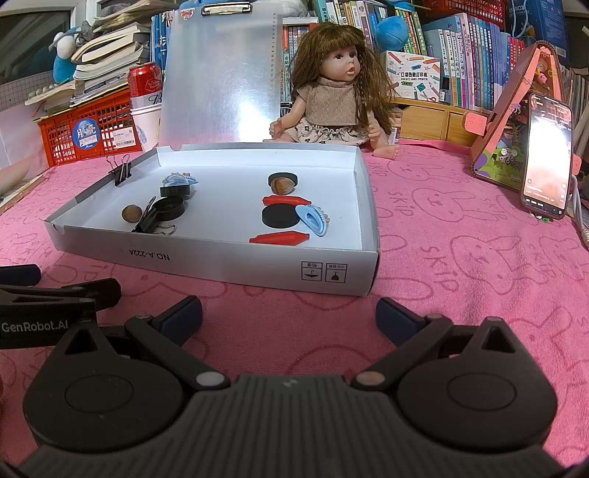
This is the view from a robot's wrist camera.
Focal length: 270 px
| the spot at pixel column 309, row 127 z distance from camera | 45.3 centimeters |
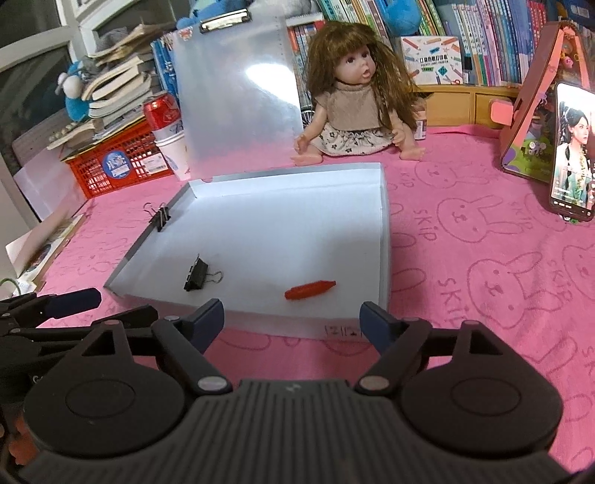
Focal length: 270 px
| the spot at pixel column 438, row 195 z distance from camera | 31.3 centimeters |
